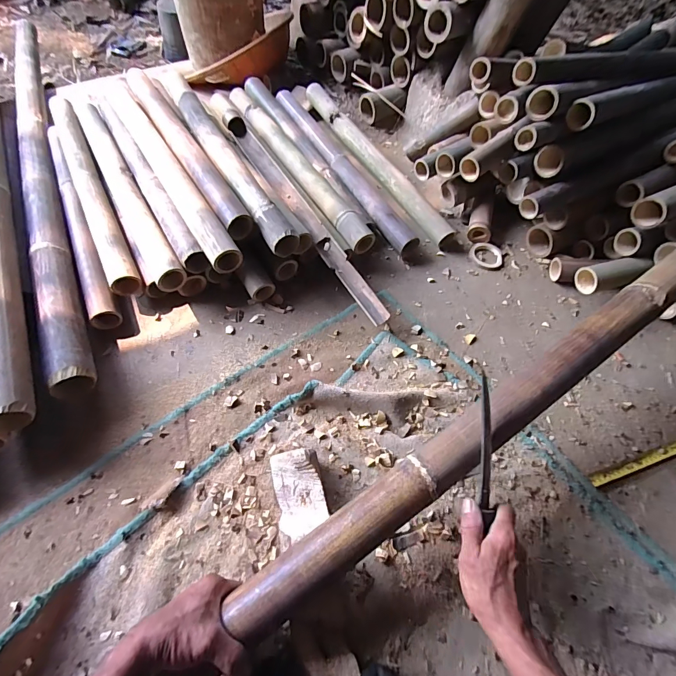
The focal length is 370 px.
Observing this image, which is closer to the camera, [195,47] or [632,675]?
[632,675]

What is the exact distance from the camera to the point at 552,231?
2.643ft

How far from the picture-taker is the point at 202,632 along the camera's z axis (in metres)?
0.388

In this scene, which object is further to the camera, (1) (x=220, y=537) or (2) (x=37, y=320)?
(2) (x=37, y=320)

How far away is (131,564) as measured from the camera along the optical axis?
20.33 inches

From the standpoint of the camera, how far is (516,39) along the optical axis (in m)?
0.959

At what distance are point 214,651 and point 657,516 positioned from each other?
2.180 ft

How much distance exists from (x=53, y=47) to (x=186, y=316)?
1.753 m

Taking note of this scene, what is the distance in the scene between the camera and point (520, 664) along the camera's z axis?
361mm

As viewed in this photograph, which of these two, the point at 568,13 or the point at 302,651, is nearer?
the point at 302,651

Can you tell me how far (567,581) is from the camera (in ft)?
1.736

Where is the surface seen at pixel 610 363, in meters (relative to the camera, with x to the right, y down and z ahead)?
(0.530, 0.049, 0.723)

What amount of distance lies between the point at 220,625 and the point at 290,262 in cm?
59.3

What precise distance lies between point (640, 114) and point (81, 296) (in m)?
1.183

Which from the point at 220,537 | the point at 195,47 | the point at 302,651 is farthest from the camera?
the point at 195,47

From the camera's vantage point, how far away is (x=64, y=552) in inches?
20.52

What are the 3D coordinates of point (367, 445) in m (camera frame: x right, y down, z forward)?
(0.049, 0.179, 0.619)

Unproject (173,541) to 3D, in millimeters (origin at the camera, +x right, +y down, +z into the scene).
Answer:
(-235, 291, 531)

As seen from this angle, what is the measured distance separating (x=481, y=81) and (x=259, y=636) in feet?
3.790

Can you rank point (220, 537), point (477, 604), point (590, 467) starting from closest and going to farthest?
point (477, 604), point (220, 537), point (590, 467)

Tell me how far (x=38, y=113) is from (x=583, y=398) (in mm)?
1479

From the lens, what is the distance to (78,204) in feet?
2.585

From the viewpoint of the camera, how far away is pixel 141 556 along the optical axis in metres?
0.521
